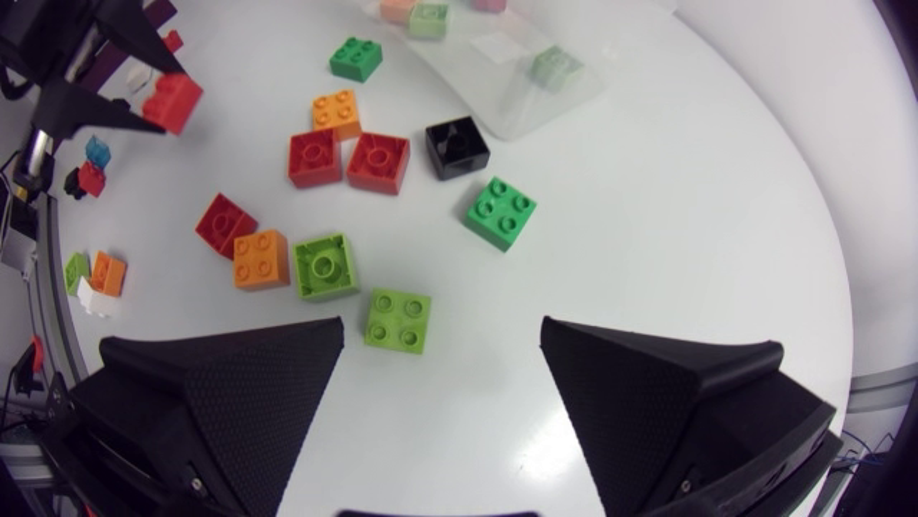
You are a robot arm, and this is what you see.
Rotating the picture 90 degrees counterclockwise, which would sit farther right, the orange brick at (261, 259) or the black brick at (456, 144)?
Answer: The orange brick.
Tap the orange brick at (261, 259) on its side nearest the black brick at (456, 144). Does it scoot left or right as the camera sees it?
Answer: Left.
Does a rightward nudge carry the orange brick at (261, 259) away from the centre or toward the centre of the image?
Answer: Toward the centre.
